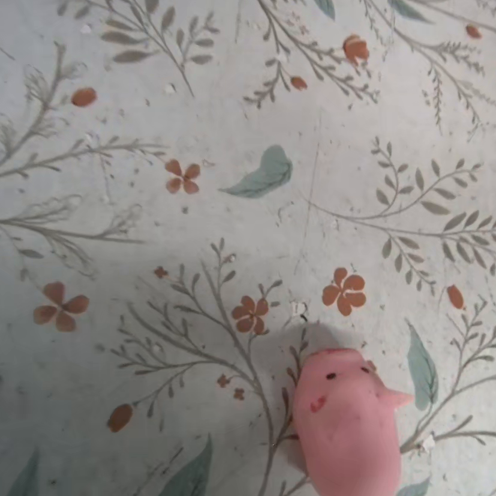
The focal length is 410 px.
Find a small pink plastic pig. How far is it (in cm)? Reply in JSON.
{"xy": [343, 402], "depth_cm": 11.7}
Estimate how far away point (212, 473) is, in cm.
12.9
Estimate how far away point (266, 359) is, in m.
0.139
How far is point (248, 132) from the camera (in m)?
0.147
